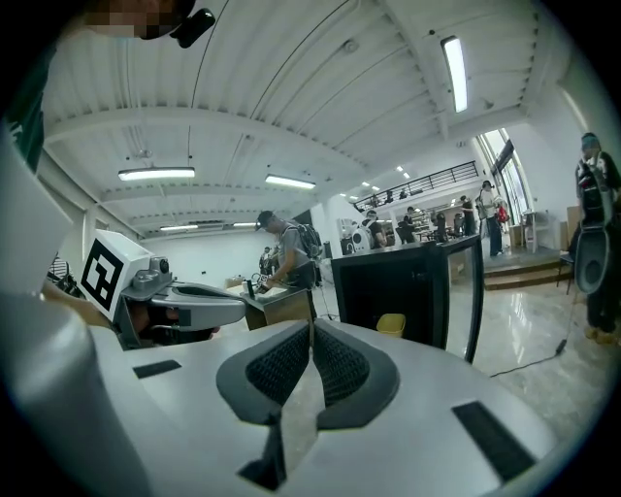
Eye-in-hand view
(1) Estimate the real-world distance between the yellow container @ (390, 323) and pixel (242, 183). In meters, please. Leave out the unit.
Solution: 3.64
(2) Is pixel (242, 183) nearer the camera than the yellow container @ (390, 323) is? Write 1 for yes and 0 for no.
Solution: 0
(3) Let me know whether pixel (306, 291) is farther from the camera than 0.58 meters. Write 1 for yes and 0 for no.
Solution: 1
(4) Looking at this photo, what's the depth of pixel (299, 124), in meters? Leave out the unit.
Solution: 1.76
